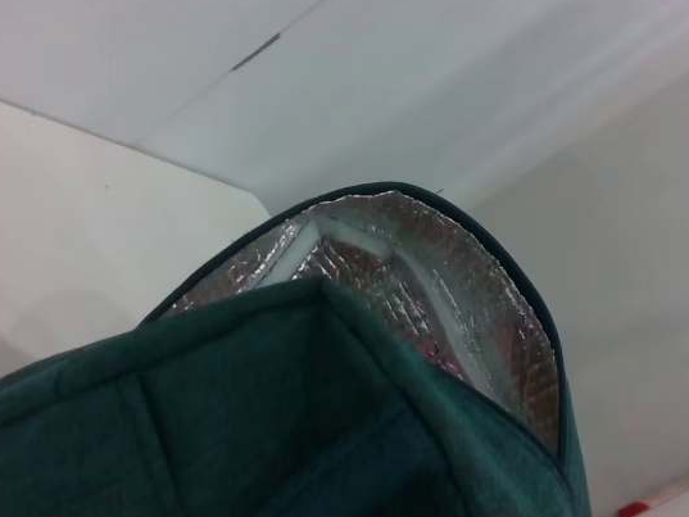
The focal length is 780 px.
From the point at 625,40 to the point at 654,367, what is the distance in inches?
26.53

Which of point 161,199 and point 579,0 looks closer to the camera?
point 161,199

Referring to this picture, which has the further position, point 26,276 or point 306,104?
point 306,104

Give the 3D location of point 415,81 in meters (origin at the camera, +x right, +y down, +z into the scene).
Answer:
(0.069, -0.174, 0.774)

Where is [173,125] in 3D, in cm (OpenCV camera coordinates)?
(-13.3, -10.4, 61.1)

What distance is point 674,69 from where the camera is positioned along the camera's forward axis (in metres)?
1.276

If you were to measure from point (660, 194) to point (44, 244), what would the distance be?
3.906ft

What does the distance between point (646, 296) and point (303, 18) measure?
1046 mm

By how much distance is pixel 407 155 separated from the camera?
3.214 feet

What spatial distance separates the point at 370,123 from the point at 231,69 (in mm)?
265

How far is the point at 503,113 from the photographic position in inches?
40.27

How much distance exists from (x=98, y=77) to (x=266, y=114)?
196 millimetres

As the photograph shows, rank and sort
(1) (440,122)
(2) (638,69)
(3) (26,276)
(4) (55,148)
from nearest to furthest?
(3) (26,276)
(4) (55,148)
(1) (440,122)
(2) (638,69)

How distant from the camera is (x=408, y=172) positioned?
1.047 meters

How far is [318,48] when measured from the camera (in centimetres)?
61.3

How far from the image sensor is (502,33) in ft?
2.550

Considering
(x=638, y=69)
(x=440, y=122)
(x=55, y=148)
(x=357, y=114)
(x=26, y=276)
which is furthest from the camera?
(x=638, y=69)

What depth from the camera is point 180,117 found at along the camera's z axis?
60.2 cm

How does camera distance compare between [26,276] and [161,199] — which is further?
[161,199]

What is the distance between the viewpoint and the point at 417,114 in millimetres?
863

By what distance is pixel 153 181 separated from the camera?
616mm

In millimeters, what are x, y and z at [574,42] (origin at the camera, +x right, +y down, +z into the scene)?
(260, -245, 907)

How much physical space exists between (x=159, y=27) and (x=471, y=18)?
1.062 feet
